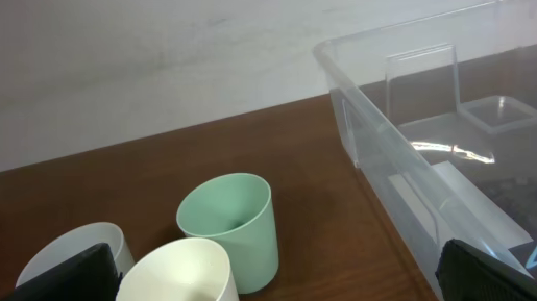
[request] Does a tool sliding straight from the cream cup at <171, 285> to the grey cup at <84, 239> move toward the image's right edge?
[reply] No.
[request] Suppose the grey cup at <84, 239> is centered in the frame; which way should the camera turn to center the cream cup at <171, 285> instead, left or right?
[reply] Right.
